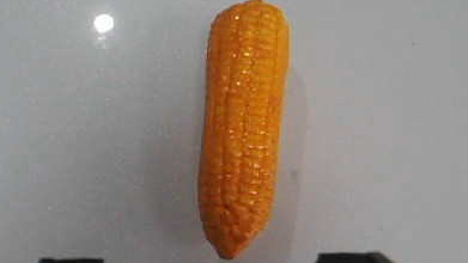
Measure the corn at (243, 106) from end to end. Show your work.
Real span: about 13.6 cm
Endpoints: (234, 258), (251, 0)
Apparent span = sqrt((251 - 234)^2 + (258 - 0)^2) = 259 px
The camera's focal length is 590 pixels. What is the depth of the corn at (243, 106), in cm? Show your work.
Depth = focal length * real span / apparent span = 590 * 13.6 / 259 = 31.0 cm
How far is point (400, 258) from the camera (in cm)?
30.6
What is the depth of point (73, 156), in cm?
33.7
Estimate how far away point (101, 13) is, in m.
0.367
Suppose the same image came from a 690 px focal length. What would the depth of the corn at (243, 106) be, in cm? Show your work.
Depth = focal length * real span / apparent span = 690 * 13.6 / 259 = 36.2 cm
